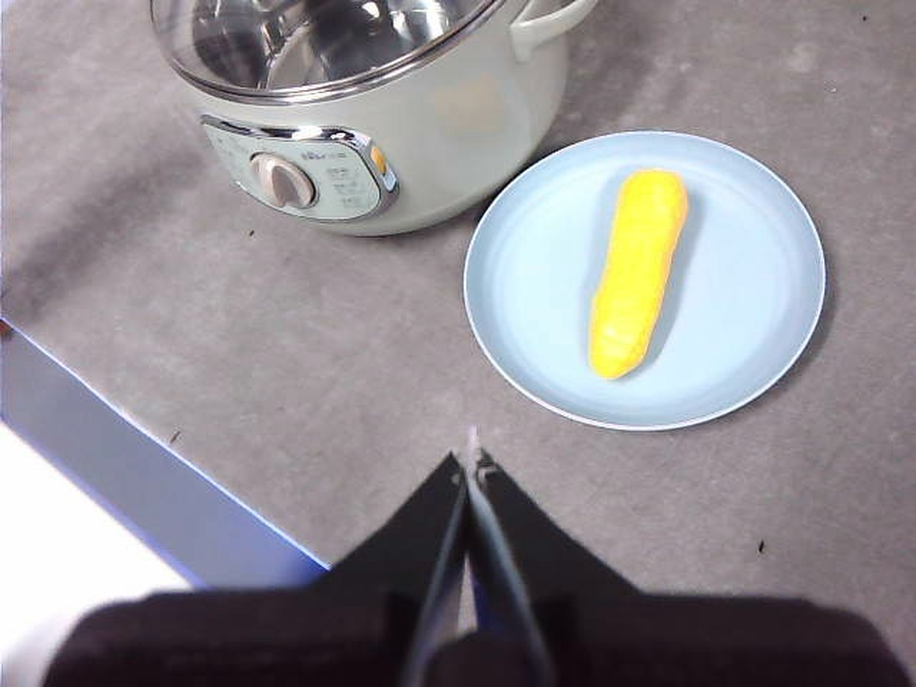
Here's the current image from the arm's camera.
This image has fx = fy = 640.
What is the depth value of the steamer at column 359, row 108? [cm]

The depth is 33.2 cm.

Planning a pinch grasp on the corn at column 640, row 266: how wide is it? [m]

Just about 0.035 m.

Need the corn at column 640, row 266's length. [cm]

Roughly 12.8 cm at its longest.

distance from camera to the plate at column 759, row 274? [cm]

Roughly 37.2 cm.

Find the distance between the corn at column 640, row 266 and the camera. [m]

0.357 m, roughly.

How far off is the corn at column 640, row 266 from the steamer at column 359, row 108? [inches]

About 6.8 in, straight-line.

